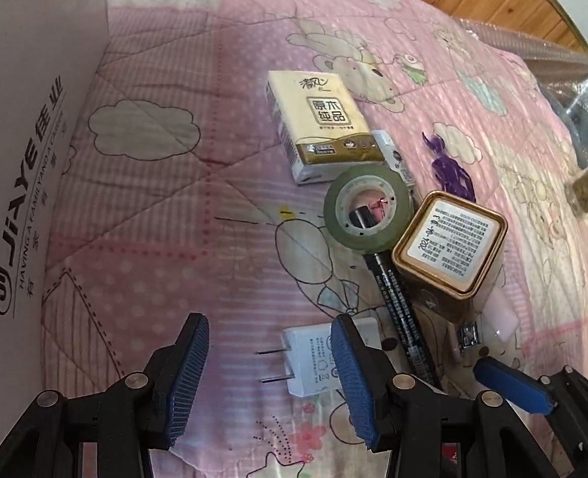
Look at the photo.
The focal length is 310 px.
Which object lies further away from the lens, the white charger plug seen at (312, 363) or the black marker seen at (403, 310)?
(1) the black marker
(2) the white charger plug
1

Which object lies further away from the lens, pixel (387, 113) or pixel (325, 3)?
(1) pixel (325, 3)
(2) pixel (387, 113)
1

Which object lies further away from the lens, pixel (16, 268) or pixel (132, 360)?
(1) pixel (132, 360)
(2) pixel (16, 268)
1

Which object lies further away from the lens, pixel (387, 324) or pixel (110, 347)?
(1) pixel (387, 324)
(2) pixel (110, 347)
1

Based on this photo, what's the distance between pixel (387, 324) and the black marker seen at (403, 310)?
1.4 cm

